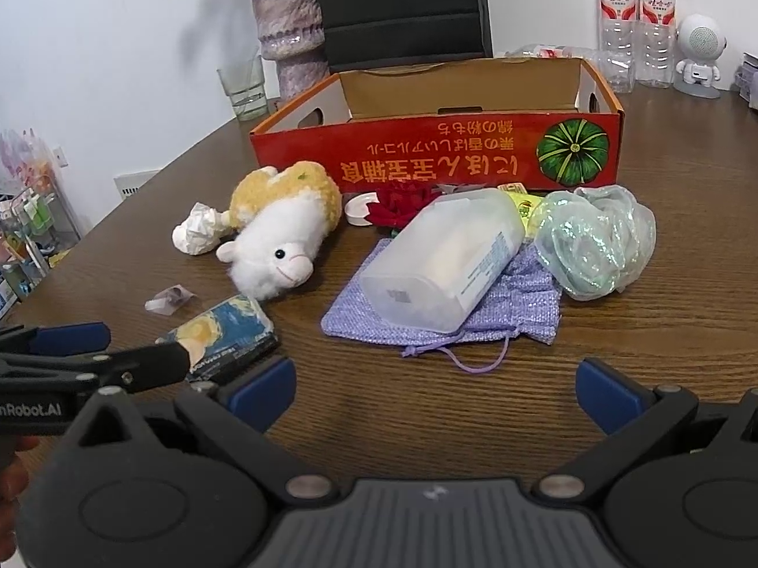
Working up from the photo's lower edge, would the blue painted tissue pack at x=228, y=334 be met sooner than the yellow-and-white plush alpaca at x=280, y=241?
yes
Approaching the iridescent wrap ball at x=595, y=241 to sweep it over to the blue painted tissue pack at x=228, y=334: come at it from the left or right, in camera terms?
right
To slide the lilac pouch at x=494, y=311 toward the centre of the photo, which side of it should I push, left or right?
right
Would pushing the lilac pouch at x=494, y=311 to the right, as seen from the camera, move it toward the yellow-and-white plush alpaca at x=280, y=241?
no
If only the right half of the picture were blacked out, would the iridescent wrap ball at x=595, y=241 be mostly blacked out too?
yes
